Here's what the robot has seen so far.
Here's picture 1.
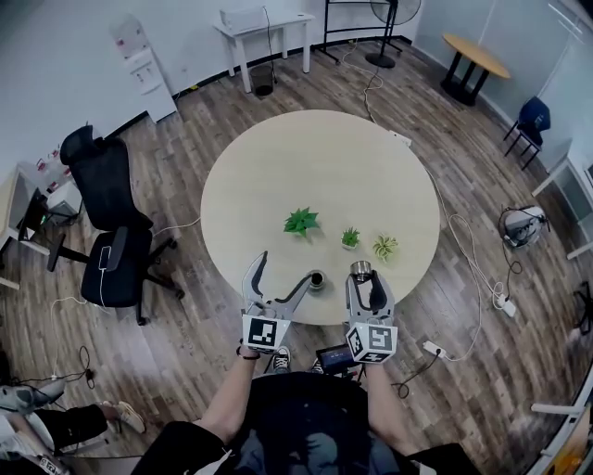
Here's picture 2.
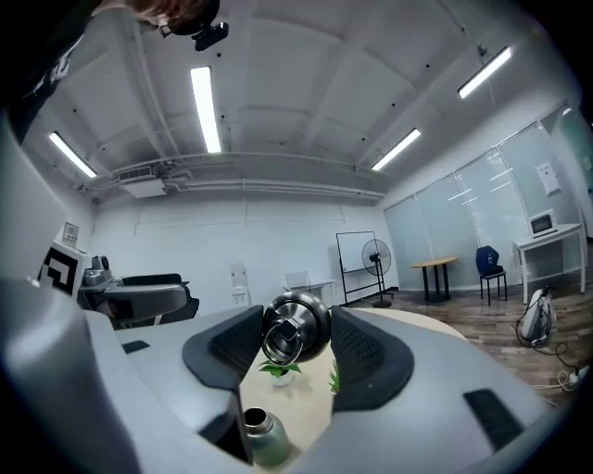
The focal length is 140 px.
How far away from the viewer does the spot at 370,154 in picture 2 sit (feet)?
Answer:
9.8
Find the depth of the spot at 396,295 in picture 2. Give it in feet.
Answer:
9.3
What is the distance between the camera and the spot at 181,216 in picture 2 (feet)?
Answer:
7.8
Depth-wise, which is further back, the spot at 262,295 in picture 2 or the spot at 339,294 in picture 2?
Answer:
spot at 339,294 in picture 2
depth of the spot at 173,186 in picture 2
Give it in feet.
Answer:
7.3
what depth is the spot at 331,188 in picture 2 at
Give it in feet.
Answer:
9.6
